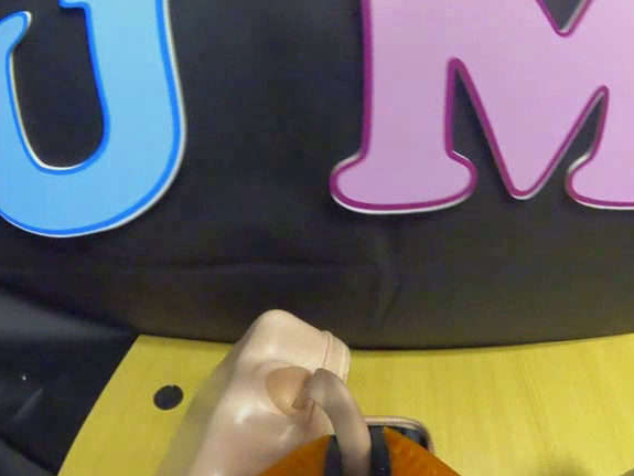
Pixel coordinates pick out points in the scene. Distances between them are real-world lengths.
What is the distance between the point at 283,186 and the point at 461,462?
39.6cm

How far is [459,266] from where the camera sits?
332 millimetres

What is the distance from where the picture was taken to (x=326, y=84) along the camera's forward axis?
23.0 cm

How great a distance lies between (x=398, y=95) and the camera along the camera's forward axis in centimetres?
22.4

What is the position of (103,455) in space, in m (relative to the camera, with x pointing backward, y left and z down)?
(-0.330, 0.310, 0.321)

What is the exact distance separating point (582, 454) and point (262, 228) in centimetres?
50.1

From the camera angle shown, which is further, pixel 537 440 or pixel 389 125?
pixel 537 440

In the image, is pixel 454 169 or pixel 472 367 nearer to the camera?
pixel 454 169

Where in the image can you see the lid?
(285, 334)

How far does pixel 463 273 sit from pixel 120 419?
509 millimetres

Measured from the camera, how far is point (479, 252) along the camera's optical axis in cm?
31.7

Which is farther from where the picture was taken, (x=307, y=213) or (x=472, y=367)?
(x=472, y=367)

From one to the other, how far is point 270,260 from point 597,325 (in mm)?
487

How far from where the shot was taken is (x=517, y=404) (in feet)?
1.22

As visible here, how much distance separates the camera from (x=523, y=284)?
0.34m

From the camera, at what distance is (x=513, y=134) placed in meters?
0.23

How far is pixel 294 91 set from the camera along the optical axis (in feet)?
0.77

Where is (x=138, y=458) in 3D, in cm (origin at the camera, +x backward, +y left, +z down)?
(-33.1, 24.6, 31.2)
